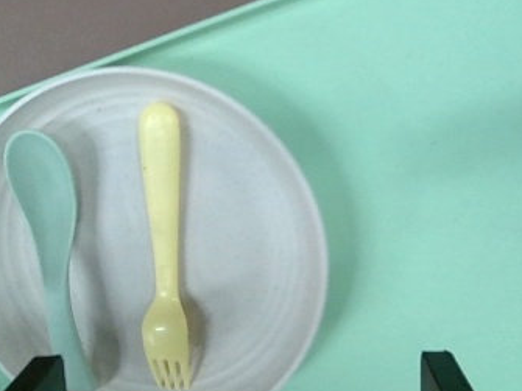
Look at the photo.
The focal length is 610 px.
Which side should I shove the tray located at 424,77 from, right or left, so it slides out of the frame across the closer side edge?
left
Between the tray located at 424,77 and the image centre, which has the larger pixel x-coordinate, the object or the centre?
the object
